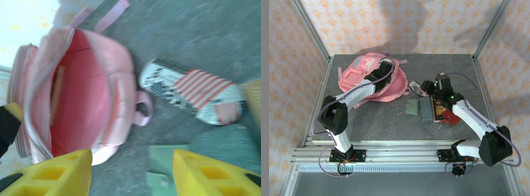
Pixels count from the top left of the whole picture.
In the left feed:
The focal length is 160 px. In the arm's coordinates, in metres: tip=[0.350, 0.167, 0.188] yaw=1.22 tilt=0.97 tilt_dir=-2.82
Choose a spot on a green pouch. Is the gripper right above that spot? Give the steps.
Green pouch: pixel (163, 165)
Where the gripper would land: (208, 146)
Offset right in the image ≈ -0.076 m
Offset up in the image ≈ -0.032 m
Image right, in the arm's axes = (cos(yaw), sin(yaw)) = (cos(1.22), sin(1.22)) = (0.344, 0.939)
Image up, in the arm's axes = (-sin(yaw), cos(yaw)) = (-0.939, 0.344)
Move = offset right · image right + offset up · image up = -0.076 · (0.344, 0.939) + (-0.032) · (-0.939, 0.344) = (0.004, -0.082) m
Target = tip + move = (0.350, 0.167) + (0.004, -0.082) = (0.354, 0.085) m
Distance to move = √(0.004² + (-0.082)²) = 0.082 m
Lined up (within 0.02 m)? 0.082 ≥ 0.02, so no
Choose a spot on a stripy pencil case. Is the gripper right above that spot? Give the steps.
Stripy pencil case: pixel (191, 96)
Where the gripper would land: (208, 146)
Offset right in the image ≈ -0.013 m
Offset up in the image ≈ 0.064 m
Image right, in the arm's axes = (cos(yaw), sin(yaw)) = (cos(1.22), sin(1.22)) = (0.344, 0.939)
Image up, in the arm's axes = (-sin(yaw), cos(yaw)) = (-0.939, 0.344)
Move = offset right · image right + offset up · image up = -0.013 · (0.344, 0.939) + 0.064 · (-0.939, 0.344) = (-0.065, 0.010) m
Target = tip + move = (0.350, 0.167) + (-0.065, 0.010) = (0.285, 0.177) m
Distance to move = √((-0.065)² + 0.010²) = 0.066 m
Lined up (within 0.02 m)? 0.066 ≥ 0.02, so no
